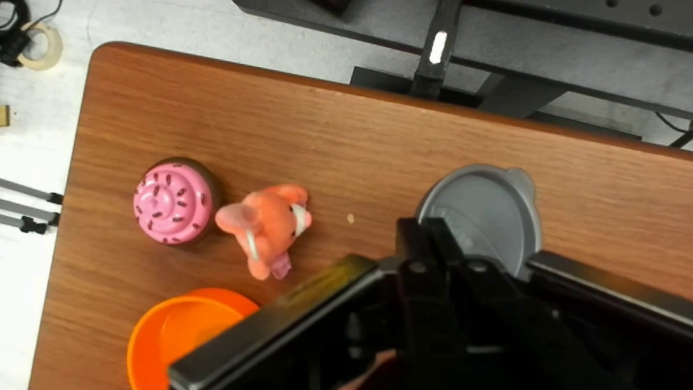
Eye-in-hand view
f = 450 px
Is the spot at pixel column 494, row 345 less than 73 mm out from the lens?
Nope.
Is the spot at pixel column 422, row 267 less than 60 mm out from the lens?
Nope.
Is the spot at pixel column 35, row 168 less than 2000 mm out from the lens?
Yep.
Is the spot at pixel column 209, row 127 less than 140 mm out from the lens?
Nope.
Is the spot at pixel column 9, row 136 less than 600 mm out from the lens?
Nope.
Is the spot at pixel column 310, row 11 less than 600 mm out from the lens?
Yep.
